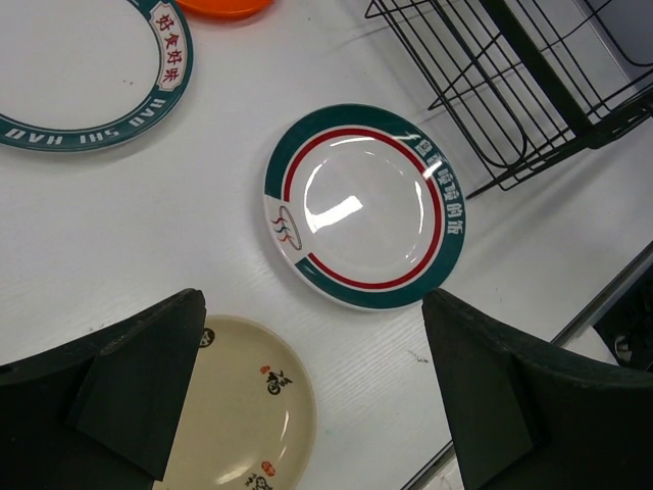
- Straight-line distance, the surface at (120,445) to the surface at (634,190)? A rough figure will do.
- The distance from the surface at (120,445) to the surface at (634,190) is 633 millimetres.
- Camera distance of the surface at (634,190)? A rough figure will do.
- Seen from the camera, the surface at (634,190) lies at a depth of 519 millimetres.
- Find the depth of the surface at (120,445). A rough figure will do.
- From the lens, the surface at (120,445) is about 90 millimetres away.
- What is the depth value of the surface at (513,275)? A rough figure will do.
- The surface at (513,275) has a depth from the camera of 419 millimetres.
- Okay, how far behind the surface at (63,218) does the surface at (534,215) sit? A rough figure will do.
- The depth of the surface at (534,215) minus the depth of the surface at (63,218) comes out to 155 millimetres.
